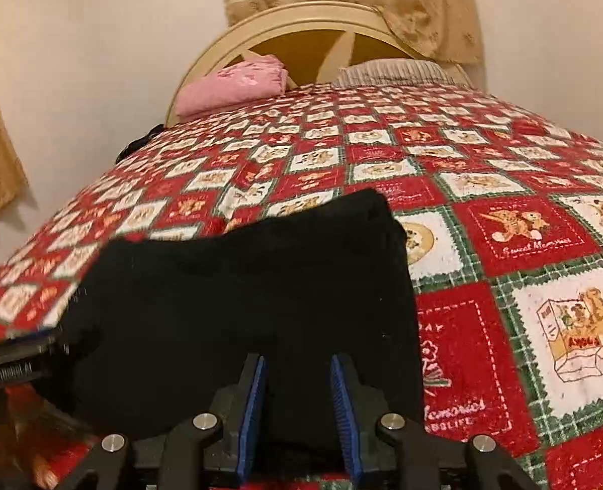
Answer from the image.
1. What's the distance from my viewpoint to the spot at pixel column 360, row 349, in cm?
It's roughly 15.1 centimetres from the lens.
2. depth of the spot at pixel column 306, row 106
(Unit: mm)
It's 1048 millimetres away.
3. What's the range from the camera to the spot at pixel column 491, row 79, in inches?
58.7 inches from the camera.
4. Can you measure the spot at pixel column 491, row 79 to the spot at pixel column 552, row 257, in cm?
Around 198.8 centimetres.
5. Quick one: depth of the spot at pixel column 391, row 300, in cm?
17.0 centimetres from the camera.
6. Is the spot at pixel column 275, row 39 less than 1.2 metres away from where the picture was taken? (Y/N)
N
